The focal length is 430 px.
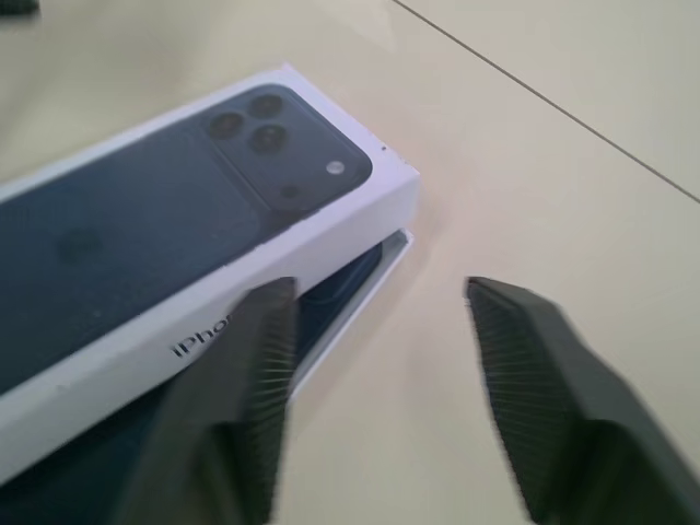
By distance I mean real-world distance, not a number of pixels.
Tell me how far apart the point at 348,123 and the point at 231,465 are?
122mm

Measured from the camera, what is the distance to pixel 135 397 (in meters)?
0.117

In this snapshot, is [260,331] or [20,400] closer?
[260,331]

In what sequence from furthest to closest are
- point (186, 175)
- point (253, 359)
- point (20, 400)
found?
1. point (186, 175)
2. point (20, 400)
3. point (253, 359)

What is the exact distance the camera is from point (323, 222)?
0.423ft

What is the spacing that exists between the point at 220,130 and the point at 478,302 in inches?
4.26

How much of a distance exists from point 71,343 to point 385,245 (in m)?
0.102

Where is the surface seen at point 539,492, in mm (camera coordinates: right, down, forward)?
(31, 37, 69)

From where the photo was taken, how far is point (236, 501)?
0.211ft

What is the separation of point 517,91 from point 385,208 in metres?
0.130

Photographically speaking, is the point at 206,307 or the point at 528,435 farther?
the point at 206,307

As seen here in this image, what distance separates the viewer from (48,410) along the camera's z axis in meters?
0.104

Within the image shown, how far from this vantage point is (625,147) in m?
0.203

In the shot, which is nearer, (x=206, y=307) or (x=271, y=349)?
(x=271, y=349)

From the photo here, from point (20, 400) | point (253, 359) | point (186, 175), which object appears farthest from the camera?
point (186, 175)

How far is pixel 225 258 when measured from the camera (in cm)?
12.1

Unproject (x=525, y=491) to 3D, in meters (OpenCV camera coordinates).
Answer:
(0.031, 0.039, 0.073)

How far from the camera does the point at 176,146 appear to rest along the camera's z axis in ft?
0.486

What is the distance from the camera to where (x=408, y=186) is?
0.140 metres

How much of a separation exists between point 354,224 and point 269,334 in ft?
0.216

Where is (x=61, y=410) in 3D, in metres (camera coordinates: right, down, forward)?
(-0.071, 0.037, 0.107)

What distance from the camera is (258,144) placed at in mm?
147

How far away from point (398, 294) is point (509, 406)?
79 mm
